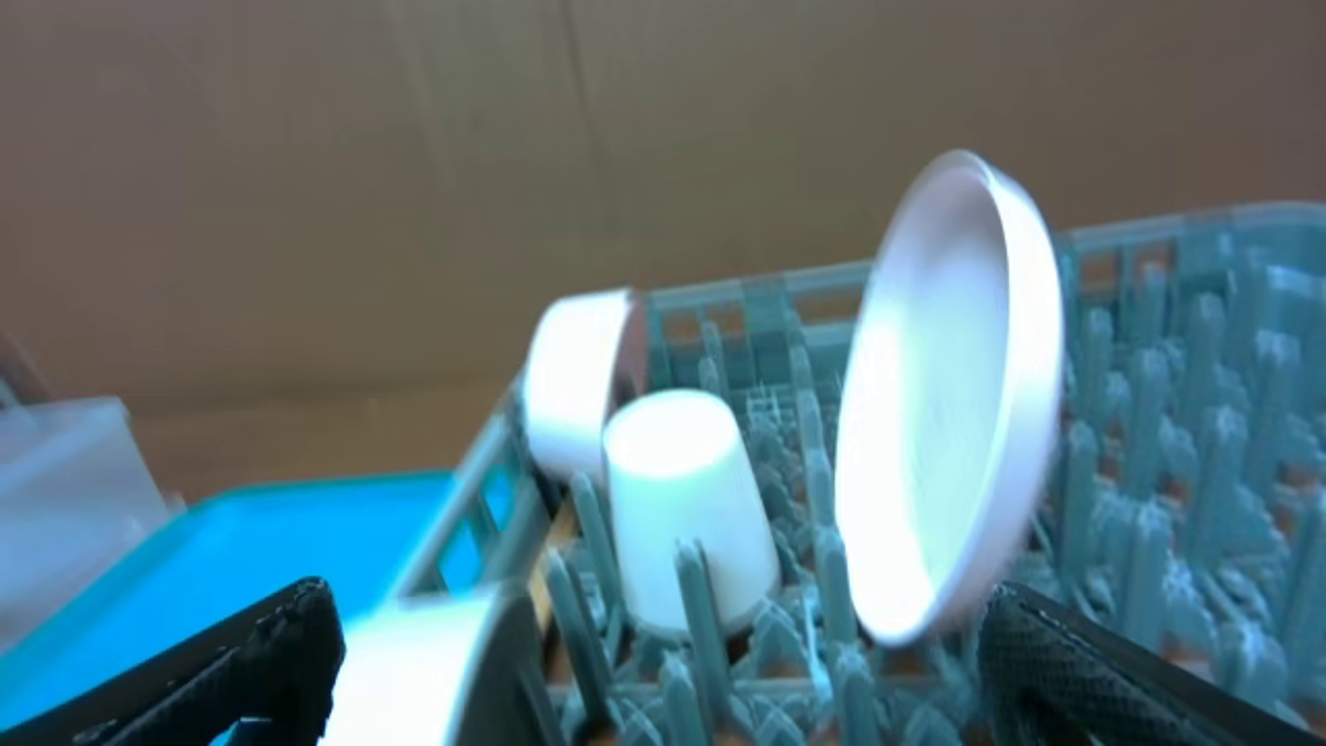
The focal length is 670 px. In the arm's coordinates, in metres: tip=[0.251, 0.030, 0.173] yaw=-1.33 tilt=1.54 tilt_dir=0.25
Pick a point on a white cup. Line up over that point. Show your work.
White cup: pixel (684, 494)
Where the gripper would land: below the picture
Error right in the picture: about -0.006 m
Error up in the picture: about 0.147 m
Picture right, in the arm's axes = (cos(yaw), sin(yaw)) = (cos(-1.33), sin(-1.33)) = (0.238, -0.971)
Picture up, in the arm's axes = (-sin(yaw), cos(yaw)) = (0.971, 0.238)
Move = error right * picture right + error up * picture up = -0.006 * (0.238, -0.971) + 0.147 * (0.971, 0.238) = (0.141, 0.041) m
Goal = tip + move = (0.251, 0.030) + (0.141, 0.041) = (0.392, 0.071) m
Distance to move = sqrt(0.141^2 + 0.041^2) = 0.147 m
Lined up before moving (within 0.02 m)? 0.147 >= 0.02, so no
